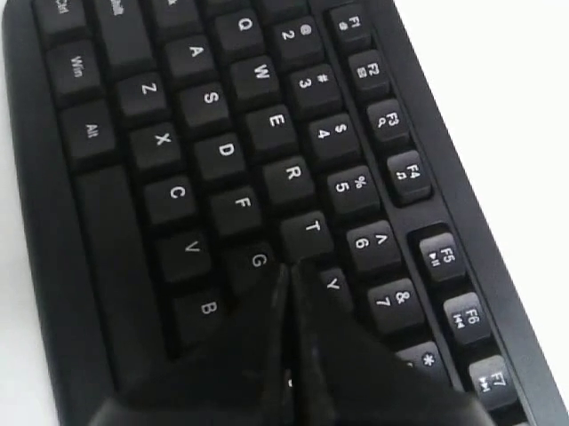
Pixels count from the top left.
From the fingertips, the distance to the keyboard @ 222,151 comes to 60 millimetres.
